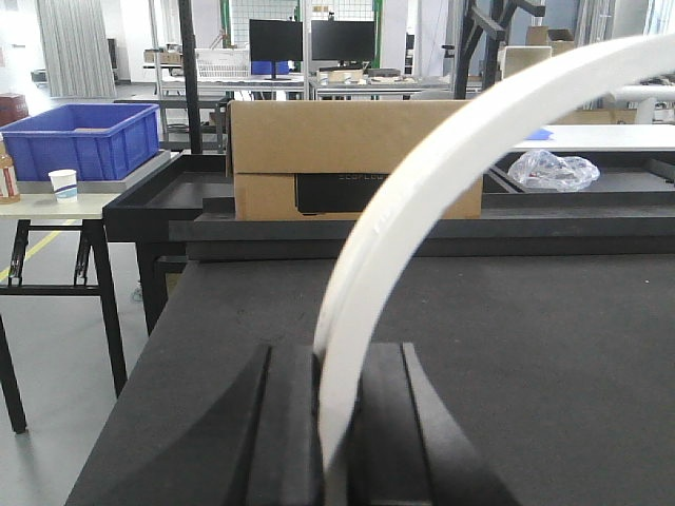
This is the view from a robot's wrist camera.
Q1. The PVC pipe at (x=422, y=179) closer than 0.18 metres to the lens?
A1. yep

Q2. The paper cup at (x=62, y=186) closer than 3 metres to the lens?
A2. yep

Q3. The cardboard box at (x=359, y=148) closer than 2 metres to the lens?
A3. yep

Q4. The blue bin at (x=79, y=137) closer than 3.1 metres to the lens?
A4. yep

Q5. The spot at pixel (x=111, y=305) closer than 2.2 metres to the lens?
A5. yep

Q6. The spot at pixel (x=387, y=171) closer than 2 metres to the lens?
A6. yep

